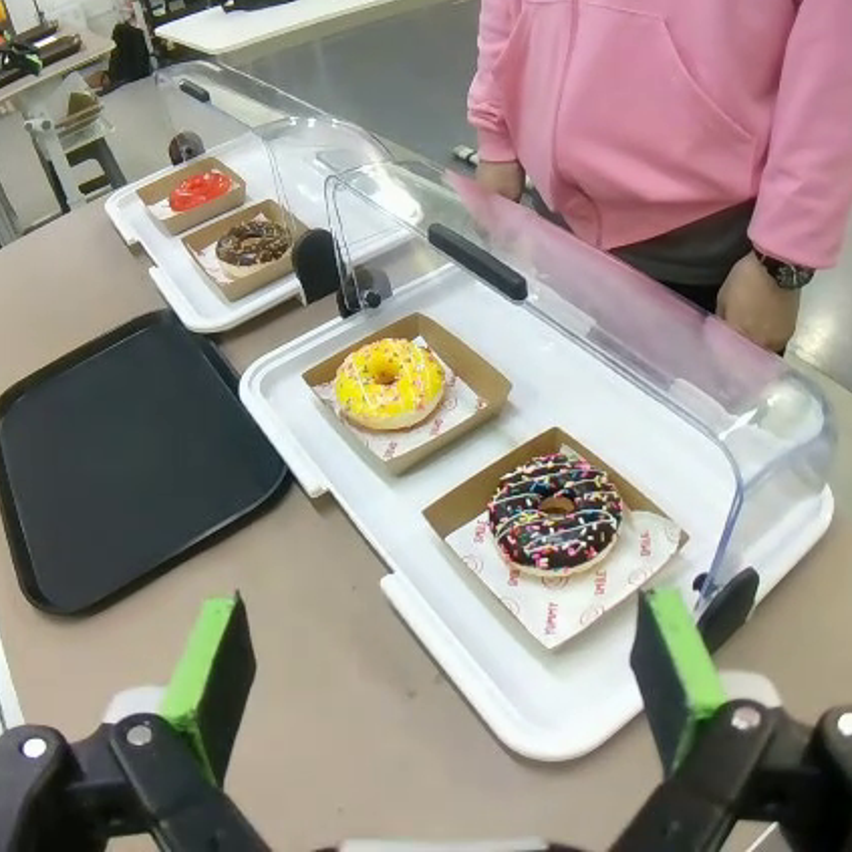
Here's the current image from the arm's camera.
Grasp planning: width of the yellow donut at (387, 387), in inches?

approx. 3.7 inches

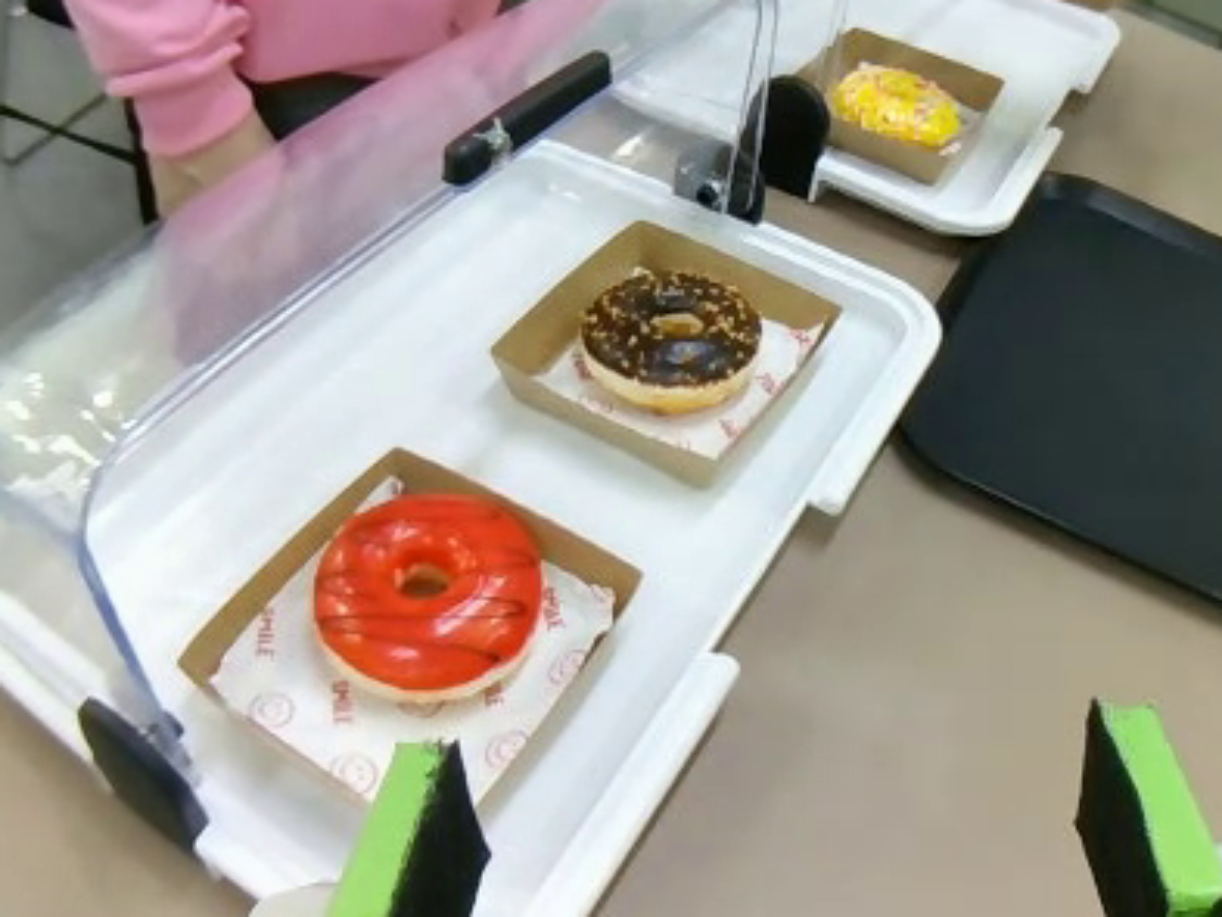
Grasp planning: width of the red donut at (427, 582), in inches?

approx. 3.5 inches

